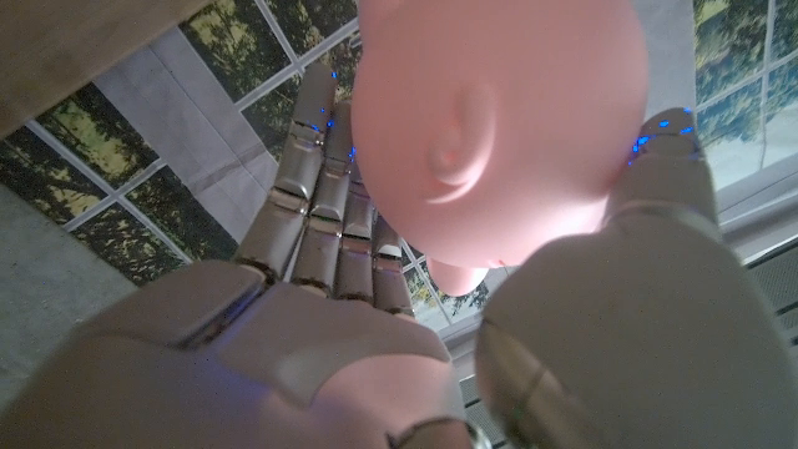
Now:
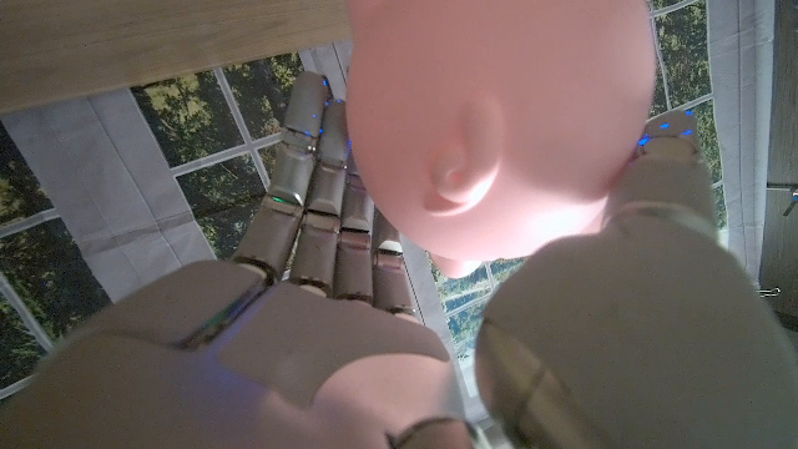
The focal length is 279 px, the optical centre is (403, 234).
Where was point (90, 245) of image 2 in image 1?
[195, 185]
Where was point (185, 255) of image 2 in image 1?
[265, 182]
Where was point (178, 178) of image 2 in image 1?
[243, 112]
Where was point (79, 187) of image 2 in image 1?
[171, 136]
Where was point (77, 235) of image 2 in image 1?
[184, 178]
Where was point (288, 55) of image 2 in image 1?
out of view
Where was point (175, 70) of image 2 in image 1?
out of view
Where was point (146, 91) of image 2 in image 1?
[192, 26]
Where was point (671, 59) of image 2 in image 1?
out of view
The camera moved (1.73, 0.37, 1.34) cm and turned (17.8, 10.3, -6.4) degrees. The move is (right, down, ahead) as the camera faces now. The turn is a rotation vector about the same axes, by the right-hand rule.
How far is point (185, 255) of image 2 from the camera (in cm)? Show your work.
In image 1: (265, 182)
Lens distortion: small
With the camera's turn undone = (265, 182) rotated by (-17.8, -10.3, 6.4) degrees = (202, 249)
Shift in x = 202 − 185 = 17 px
Pixels from centre = 202 − 403 = -201 px
Depth = (focal length × move right − pixels from centre × move ahead) / shift = (279 × 1.73 − (-201) × 1.34) / 17 = (482.67 − (-269.34)) / 17 = 752.01 / 17 = 44.2 cm
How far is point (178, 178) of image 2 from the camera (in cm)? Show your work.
In image 1: (243, 112)
Lens distortion: small, but non-square pixels can throw off triangulation
Depth by eye ≈ 41.4 cm
